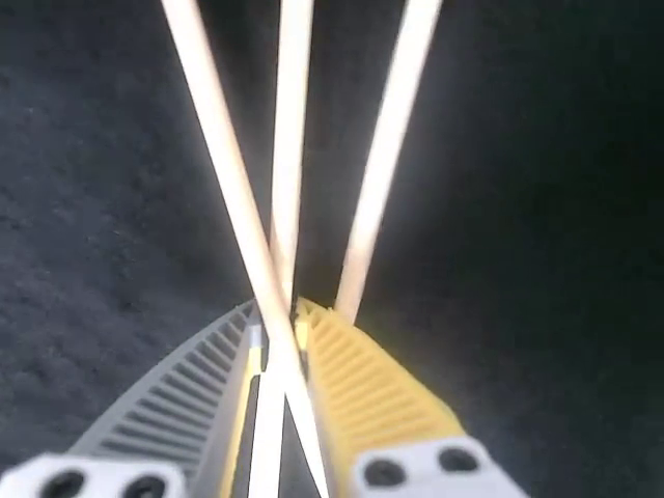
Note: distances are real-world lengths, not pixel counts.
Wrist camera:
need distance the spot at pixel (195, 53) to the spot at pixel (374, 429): 3.2 inches
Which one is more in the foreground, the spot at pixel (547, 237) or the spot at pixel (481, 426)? The spot at pixel (547, 237)
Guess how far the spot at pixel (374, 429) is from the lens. 3.4 inches
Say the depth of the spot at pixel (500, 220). 4.9 inches
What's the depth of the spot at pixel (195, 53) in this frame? 3.7 inches
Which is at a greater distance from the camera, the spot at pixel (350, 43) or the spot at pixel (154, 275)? The spot at pixel (154, 275)
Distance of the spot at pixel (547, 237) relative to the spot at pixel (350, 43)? 2.8 inches
